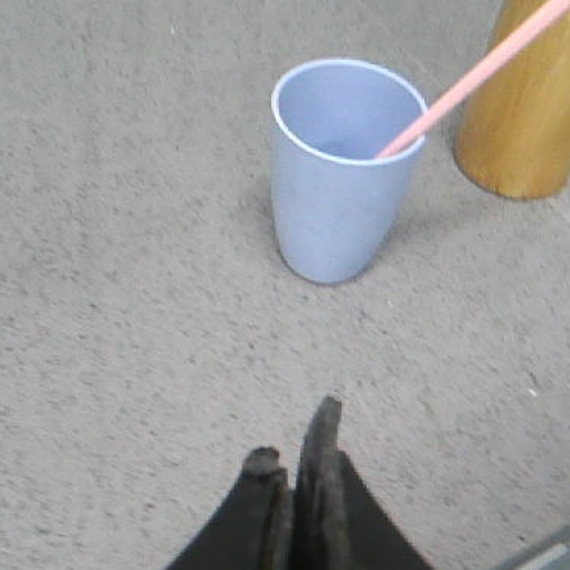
Input: Tell me the width of the blue cup in the real world. Round it.
Output: 7 centimetres
Input: Give an estimate of the overall length of the blue cup. Round it.
Output: 12 centimetres
